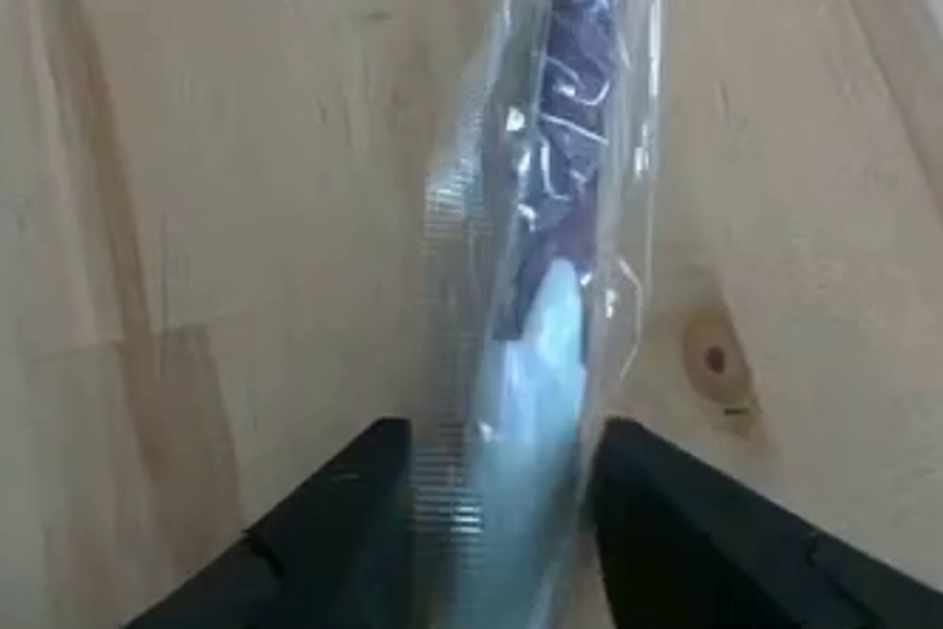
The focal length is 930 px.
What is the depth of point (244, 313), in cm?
11.1
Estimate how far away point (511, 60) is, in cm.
11.6
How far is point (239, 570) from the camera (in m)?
0.069
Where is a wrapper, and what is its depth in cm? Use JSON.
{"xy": [547, 151], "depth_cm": 10.6}
